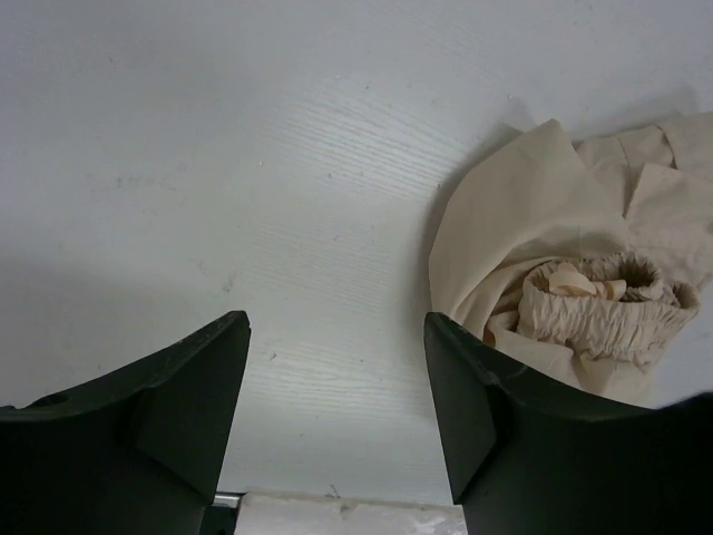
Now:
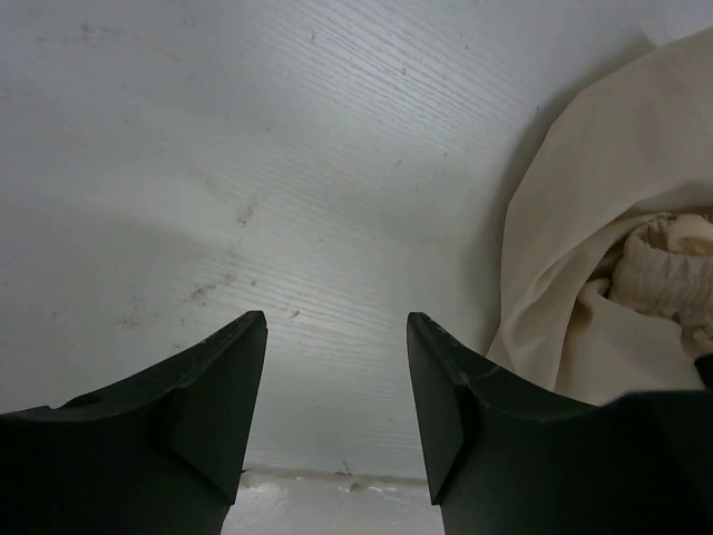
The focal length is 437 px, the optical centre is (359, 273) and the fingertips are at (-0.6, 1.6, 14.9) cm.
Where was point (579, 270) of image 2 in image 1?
[485, 306]
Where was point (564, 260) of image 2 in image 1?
[472, 300]
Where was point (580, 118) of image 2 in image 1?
[470, 192]
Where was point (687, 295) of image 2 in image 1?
[573, 326]
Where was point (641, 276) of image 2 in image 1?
[534, 312]
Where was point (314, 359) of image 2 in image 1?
[293, 393]
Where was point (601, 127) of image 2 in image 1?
[484, 198]
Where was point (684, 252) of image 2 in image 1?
[561, 294]
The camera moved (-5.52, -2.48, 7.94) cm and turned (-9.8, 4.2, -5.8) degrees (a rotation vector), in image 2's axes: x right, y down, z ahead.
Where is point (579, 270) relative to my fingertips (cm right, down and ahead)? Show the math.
Match in image 1: (485, 306)
Lens distortion: small
With the camera's turn undone = (485, 306) rotated by (9.8, -4.2, 5.8) degrees = (451, 242)
Disparity in x = 451 - 579 = -128 px
Pixels from centre = 451 - 359 = 92 px
Depth = (focal length * move right - pixels from centre * move ahead) / disparity = (437 * (-5.52) - 92 * 7.94) / (-128) = (-2412.24 - 730.48) / (-128) = -3142.72 / (-128) = 24.6 cm
Right of the camera = (x - centre x) * depth / focal length = (579 - 359) * 24.6 / 437 = 12.4 cm
Down from the camera = (y - centre y) * depth / focal length = (270 - 273) * 24.6 / 437 = -0.2 cm
From the fingertips = (right, down, depth) - fingertips = (12.4, -0.2, 24.6) - (-0.6, 1.6, 14.9) = (13.0, -1.8, 9.7) cm
Between the fingers? no
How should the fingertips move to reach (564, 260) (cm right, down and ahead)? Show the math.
Match in image 1: (472, 300)
Lens distortion: small
With the camera's turn undone = (472, 300) rotated by (9.8, -4.2, 5.8) degrees = (439, 235)
Disparity in x = 439 - 564 = -125 px
Pixels from centre = 439 - 359 = 80 px
Depth = (focal length * move right - pixels from centre * move ahead) / disparity = (437 * (-5.52) - 80 * 7.94) / (-125) = (-2412.24 - 635.2) / (-125) = -3047.44 / (-125) = 24.4 cm
Right of the camera = (x - centre x) * depth / focal length = (564 - 359) * 24.4 / 437 = 11.4 cm
Down from the camera = (y - centre y) * depth / focal length = (260 - 273) * 24.4 / 437 = -0.7 cm
From the fingertips = (right, down, depth) - fingertips = (11.4, -0.7, 24.4) - (-0.6, 1.6, 14.9) = (12.0, -2.3, 9.5) cm
Between the fingers? no
